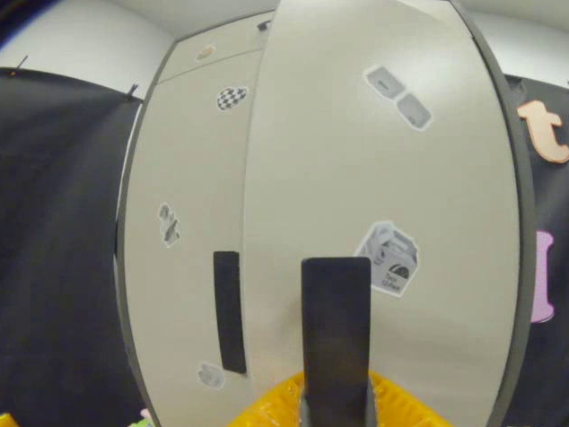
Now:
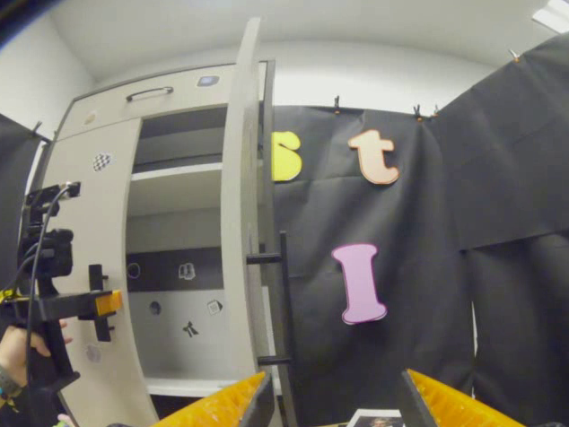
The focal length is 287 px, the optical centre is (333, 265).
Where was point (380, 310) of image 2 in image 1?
[549, 311]
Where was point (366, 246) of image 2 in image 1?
[543, 233]
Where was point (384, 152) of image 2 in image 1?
[553, 127]
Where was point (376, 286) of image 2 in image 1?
[548, 282]
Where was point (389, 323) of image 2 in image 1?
[551, 326]
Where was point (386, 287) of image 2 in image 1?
[558, 284]
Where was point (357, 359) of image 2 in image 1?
hidden
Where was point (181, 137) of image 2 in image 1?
hidden
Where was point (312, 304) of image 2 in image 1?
hidden
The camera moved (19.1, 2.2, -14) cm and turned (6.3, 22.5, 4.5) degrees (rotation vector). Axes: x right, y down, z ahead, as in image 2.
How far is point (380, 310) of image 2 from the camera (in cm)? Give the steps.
In image 1: (549, 311)
Lens distortion: too large to triangulate
Estimated depth ≈ 99.8 cm
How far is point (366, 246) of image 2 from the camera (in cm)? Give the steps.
In image 1: (543, 233)
Lens distortion: too large to triangulate
Estimated depth ≈ 102.6 cm
